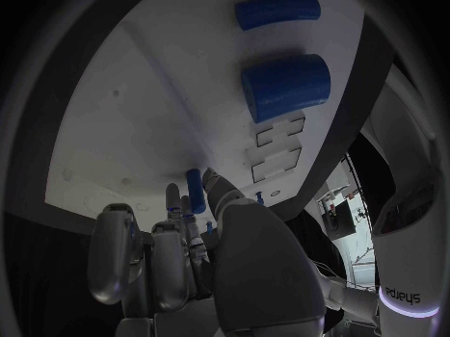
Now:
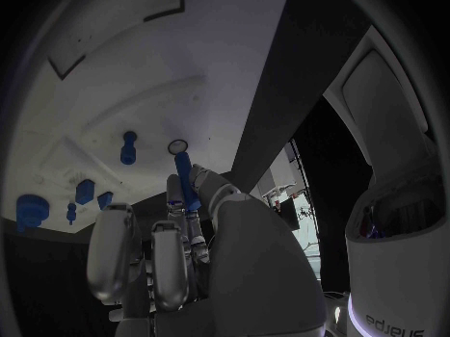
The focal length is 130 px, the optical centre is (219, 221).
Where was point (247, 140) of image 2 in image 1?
[307, 179]
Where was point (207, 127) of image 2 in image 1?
[289, 182]
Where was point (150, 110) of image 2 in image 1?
[270, 182]
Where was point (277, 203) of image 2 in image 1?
[332, 207]
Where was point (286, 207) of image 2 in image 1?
[342, 210]
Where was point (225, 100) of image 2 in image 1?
[298, 171]
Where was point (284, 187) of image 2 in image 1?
[338, 189]
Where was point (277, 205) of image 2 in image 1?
[333, 209]
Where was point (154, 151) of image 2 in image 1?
[264, 195]
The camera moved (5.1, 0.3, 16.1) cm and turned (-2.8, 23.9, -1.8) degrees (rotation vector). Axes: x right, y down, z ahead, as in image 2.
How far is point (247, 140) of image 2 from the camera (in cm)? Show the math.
Same point in image 1: (307, 179)
Lens distortion: too large to triangulate
Depth ≈ 17.4 cm
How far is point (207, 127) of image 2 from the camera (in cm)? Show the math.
Same point in image 1: (289, 182)
Lens distortion: too large to triangulate
Depth ≈ 12.5 cm
